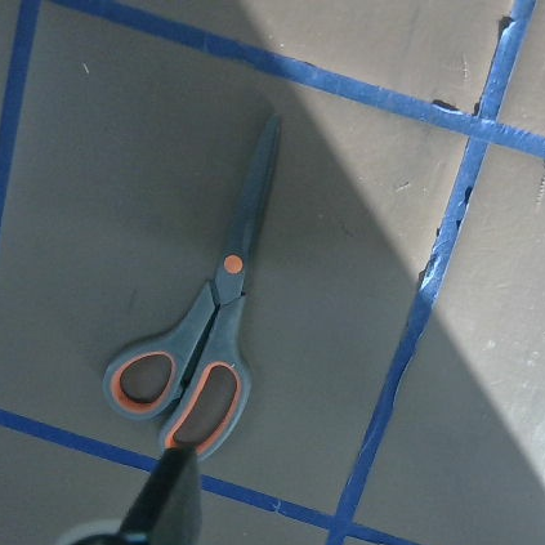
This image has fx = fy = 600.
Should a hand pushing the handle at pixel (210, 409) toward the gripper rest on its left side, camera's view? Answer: Yes
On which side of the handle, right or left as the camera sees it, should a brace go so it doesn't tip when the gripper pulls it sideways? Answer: Right
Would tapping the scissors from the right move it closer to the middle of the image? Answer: No
